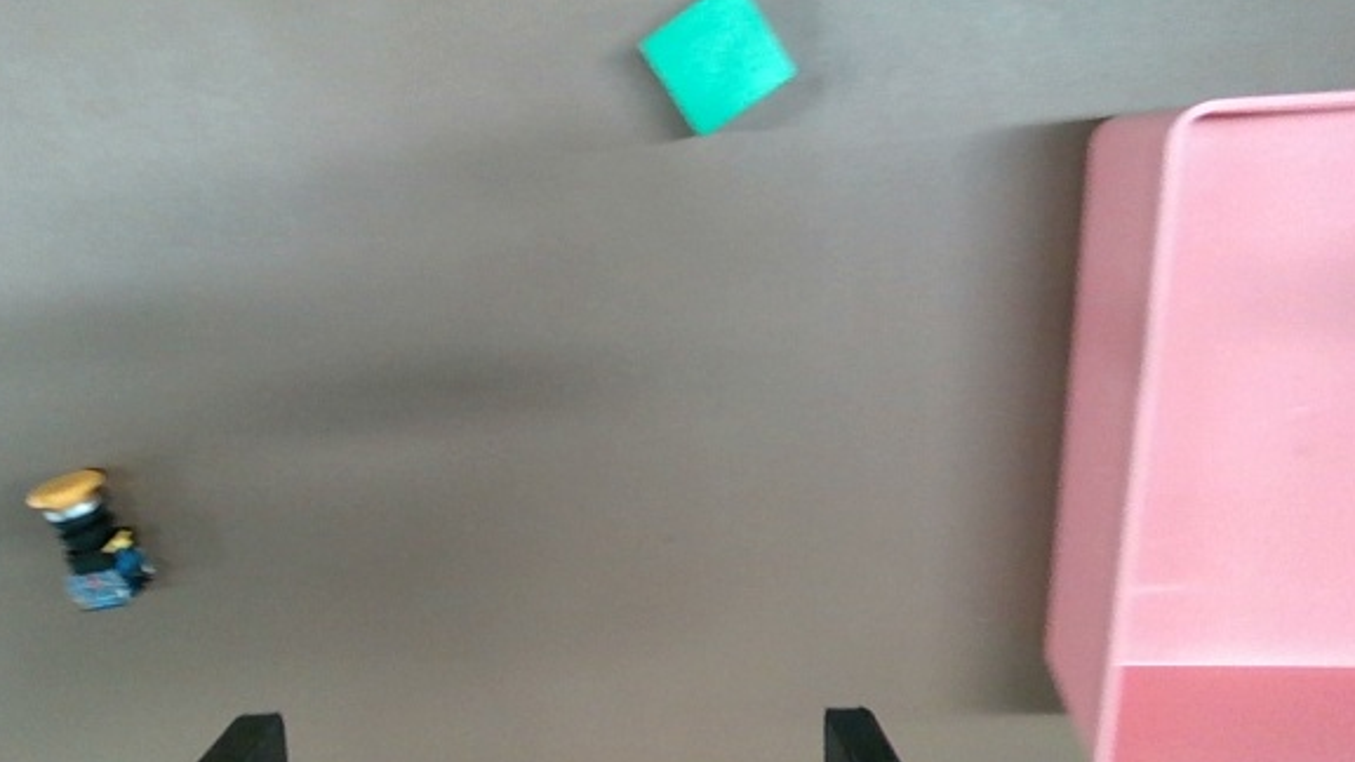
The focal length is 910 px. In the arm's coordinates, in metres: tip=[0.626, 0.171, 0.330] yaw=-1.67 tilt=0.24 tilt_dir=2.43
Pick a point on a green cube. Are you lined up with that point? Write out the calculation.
Green cube: pixel (718, 57)
Where the gripper would land: (675, 314)
Offset right in the image ≈ 0.022 m
Offset up in the image ≈ 0.124 m
Image right, in the arm's axes = (cos(yaw), sin(yaw)) = (cos(-1.67), sin(-1.67)) = (-0.099, -0.995)
Image up, in the arm's axes = (-sin(yaw), cos(yaw)) = (0.995, -0.099)
Move = offset right * image right + offset up * image up = 0.022 * (-0.099, -0.995) + 0.124 * (0.995, -0.099) = (0.121, -0.034) m
Target = tip + move = (0.626, 0.171) + (0.121, -0.034) = (0.747, 0.137) m
Distance to move = sqrt(0.121^2 + (-0.034)^2) = 0.126 m
Lined up (within 0.02 m)? 0.126 >= 0.02, so no
